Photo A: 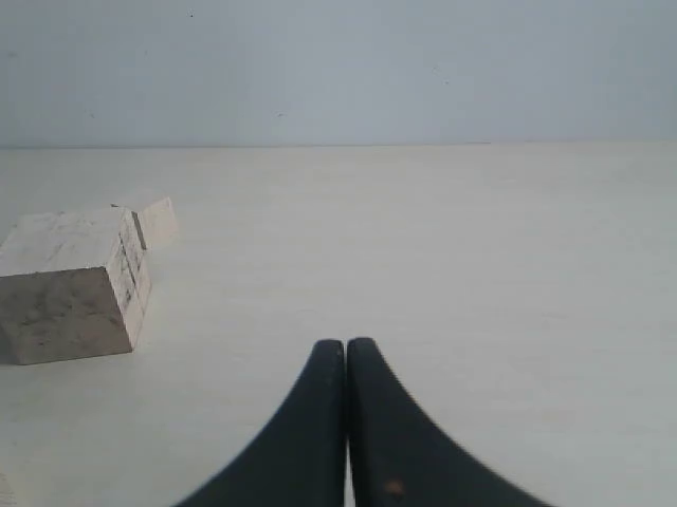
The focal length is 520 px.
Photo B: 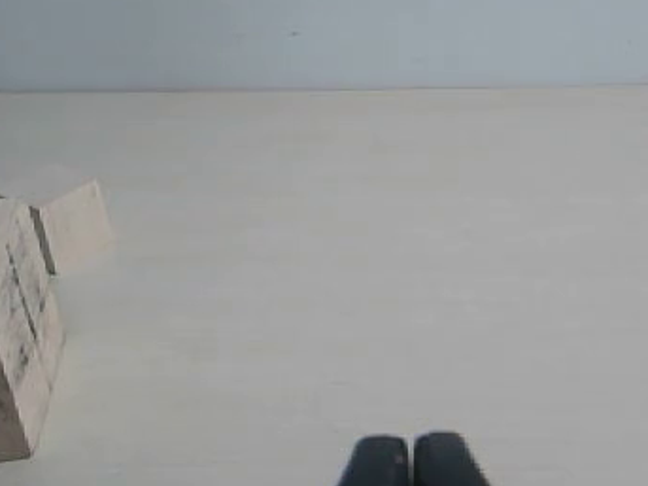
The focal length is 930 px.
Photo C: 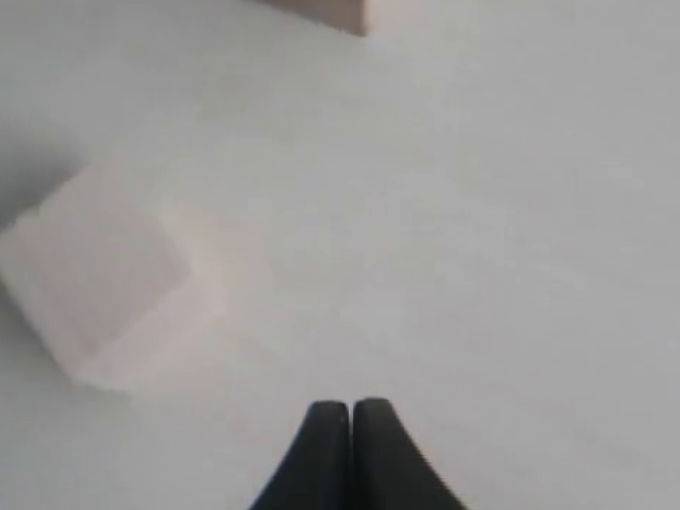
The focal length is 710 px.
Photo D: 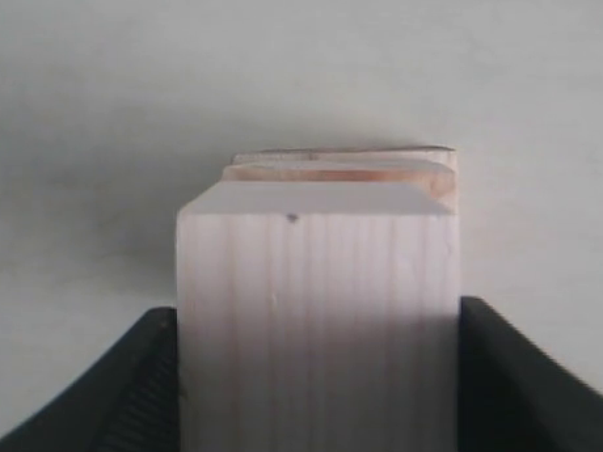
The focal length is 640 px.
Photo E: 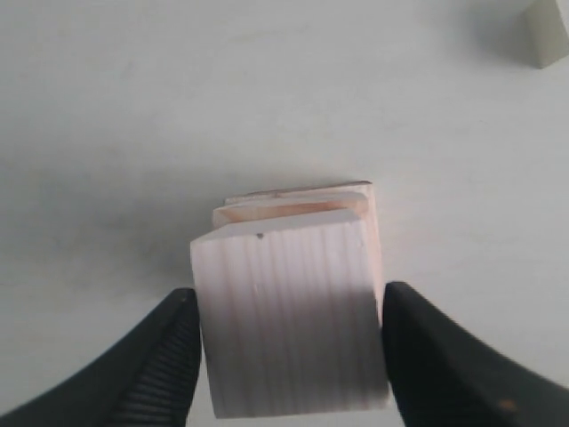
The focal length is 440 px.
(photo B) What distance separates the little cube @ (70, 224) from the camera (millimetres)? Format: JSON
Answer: {"value_mm": 533}
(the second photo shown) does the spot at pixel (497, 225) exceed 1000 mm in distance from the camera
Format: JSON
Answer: {"value": false}
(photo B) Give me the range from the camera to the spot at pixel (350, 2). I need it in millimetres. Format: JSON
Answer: {"value_mm": 651}
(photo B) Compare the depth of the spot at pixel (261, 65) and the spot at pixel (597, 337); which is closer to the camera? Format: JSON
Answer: {"value": "spot at pixel (597, 337)"}
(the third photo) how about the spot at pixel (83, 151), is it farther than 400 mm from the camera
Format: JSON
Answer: {"value": false}
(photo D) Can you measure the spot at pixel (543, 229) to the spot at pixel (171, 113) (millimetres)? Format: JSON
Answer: {"value_mm": 182}
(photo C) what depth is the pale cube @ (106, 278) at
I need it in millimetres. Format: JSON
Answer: {"value_mm": 222}
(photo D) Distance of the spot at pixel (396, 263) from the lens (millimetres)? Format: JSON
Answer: {"value_mm": 114}
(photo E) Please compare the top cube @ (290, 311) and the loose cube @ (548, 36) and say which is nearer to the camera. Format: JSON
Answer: {"value": "top cube"}
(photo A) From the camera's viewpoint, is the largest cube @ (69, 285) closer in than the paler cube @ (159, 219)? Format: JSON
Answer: {"value": true}
